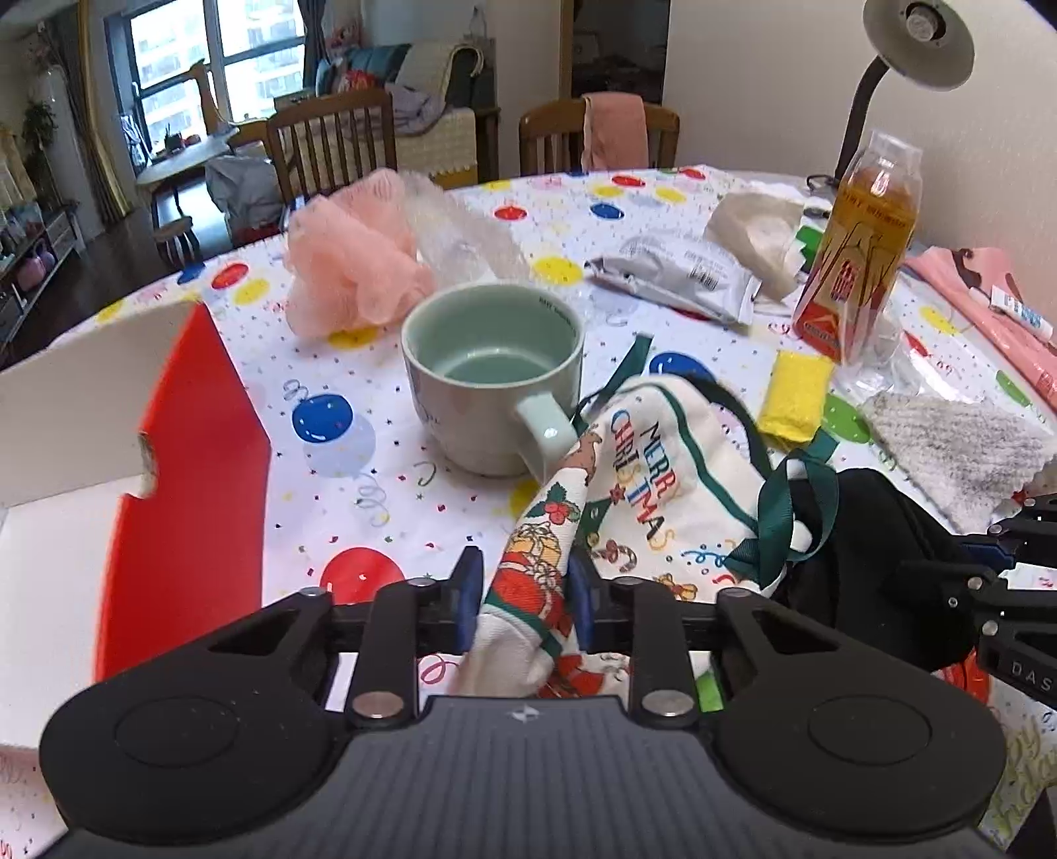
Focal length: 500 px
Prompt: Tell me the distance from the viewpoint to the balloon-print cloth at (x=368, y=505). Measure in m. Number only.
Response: 0.246

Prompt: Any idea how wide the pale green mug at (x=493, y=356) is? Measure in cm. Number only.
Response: 7.5

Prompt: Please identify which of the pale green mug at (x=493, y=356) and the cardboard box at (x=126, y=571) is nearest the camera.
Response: cardboard box

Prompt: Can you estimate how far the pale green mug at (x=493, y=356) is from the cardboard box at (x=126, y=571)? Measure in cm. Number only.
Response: 20.7

